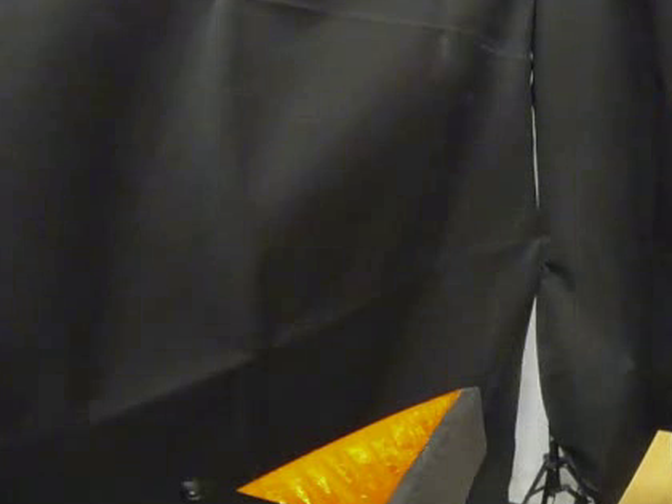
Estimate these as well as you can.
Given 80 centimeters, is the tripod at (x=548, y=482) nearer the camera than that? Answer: No.
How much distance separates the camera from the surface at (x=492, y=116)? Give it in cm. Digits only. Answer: 84.0
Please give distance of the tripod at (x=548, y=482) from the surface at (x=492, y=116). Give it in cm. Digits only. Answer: 108.6
